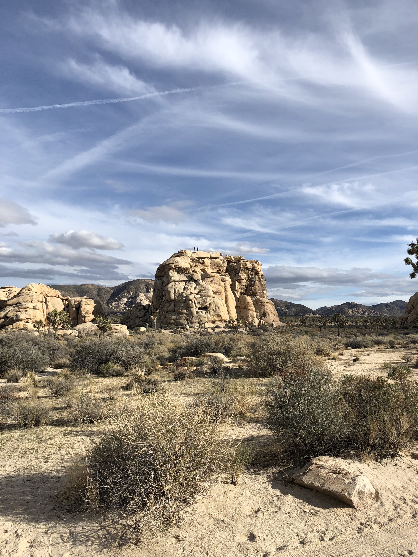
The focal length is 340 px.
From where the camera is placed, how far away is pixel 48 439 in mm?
6863

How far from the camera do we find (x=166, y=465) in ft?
12.6

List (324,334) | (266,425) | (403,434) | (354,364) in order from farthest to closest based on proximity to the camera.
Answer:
(324,334)
(354,364)
(266,425)
(403,434)

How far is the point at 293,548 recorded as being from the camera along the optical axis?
11.6 ft

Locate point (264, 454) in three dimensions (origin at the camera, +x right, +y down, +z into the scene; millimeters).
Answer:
(910, 2916, 5668)

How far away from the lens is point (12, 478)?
17.2 ft

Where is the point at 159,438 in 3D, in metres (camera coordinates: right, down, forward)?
(-0.57, 1.85, 3.95)

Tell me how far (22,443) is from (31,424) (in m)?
1.03

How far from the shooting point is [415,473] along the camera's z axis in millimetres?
4910

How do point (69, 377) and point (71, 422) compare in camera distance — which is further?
point (69, 377)

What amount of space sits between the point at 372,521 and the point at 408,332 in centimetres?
4209

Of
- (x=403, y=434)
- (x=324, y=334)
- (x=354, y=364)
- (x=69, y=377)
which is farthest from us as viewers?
(x=324, y=334)

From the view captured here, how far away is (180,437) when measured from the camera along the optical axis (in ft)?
13.2

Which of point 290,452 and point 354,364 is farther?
point 354,364

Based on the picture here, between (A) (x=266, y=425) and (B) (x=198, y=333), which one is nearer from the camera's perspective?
(A) (x=266, y=425)

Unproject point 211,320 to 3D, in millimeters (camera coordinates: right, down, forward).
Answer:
(378, 6244, 50719)

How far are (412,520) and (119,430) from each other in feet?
11.8

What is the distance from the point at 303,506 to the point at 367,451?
1529 millimetres

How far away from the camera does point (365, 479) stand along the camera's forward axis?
14.4 ft

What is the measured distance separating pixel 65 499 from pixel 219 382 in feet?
20.4

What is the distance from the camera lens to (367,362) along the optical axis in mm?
16609

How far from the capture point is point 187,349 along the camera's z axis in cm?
1942

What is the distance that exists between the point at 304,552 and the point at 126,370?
41.3 ft
